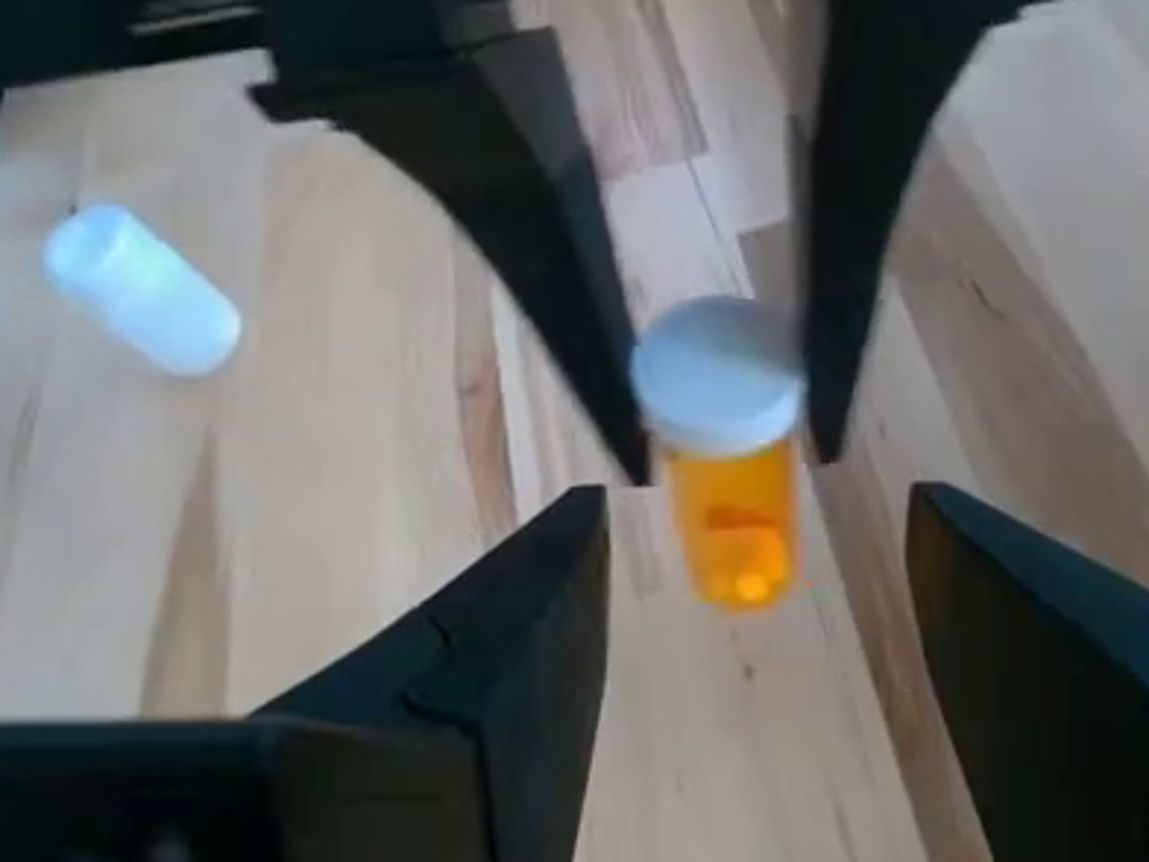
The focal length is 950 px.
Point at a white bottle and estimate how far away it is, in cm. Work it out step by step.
Location: (121, 271)
Endpoints: (62, 224), (225, 358)
Span in the image = √((225 − 62)² + (358 − 224)²) = 211 px
Physical span ≈ 6.7 cm
Distance = focal length × physical span ÷ span in the image = 950 × 6.7 ÷ 211 = 30.2 cm
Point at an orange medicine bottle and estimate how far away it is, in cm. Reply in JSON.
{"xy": [713, 356], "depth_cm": 13.1}
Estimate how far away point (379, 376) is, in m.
0.324
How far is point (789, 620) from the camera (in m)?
0.256
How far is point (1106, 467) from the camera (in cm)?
26.0
